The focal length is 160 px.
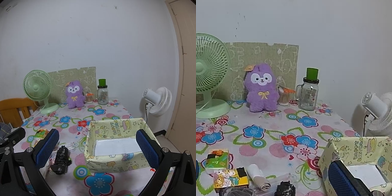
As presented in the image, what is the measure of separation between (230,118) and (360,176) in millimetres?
484

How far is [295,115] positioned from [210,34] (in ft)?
1.716

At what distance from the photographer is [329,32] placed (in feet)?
2.508

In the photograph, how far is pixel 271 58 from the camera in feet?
2.367

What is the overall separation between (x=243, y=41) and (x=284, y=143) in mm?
484

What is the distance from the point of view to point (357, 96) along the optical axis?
0.956 metres

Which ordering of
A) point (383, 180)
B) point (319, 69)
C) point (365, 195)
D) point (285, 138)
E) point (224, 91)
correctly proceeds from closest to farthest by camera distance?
point (365, 195), point (383, 180), point (285, 138), point (224, 91), point (319, 69)

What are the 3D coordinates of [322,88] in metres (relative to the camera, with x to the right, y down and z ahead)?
(0.161, -0.052, 0.858)

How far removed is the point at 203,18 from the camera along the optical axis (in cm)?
54.8

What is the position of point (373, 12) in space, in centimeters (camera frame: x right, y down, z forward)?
(53.7, -55.3, 80.2)

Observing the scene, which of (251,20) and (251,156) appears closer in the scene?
(251,156)

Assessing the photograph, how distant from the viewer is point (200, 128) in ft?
1.485

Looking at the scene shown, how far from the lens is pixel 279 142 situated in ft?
1.482

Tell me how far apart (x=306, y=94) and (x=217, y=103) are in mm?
392

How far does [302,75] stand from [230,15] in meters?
0.460

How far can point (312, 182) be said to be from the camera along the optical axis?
1.055 feet

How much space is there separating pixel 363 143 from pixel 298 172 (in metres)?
0.177

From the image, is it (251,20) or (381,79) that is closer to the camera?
(251,20)

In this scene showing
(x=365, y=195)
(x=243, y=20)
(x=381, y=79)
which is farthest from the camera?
(x=381, y=79)

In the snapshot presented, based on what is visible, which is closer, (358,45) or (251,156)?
(251,156)

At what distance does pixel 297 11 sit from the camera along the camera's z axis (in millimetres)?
679

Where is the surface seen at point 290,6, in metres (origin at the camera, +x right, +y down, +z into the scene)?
(0.006, -0.442, 0.660)

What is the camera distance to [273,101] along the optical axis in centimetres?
64.8
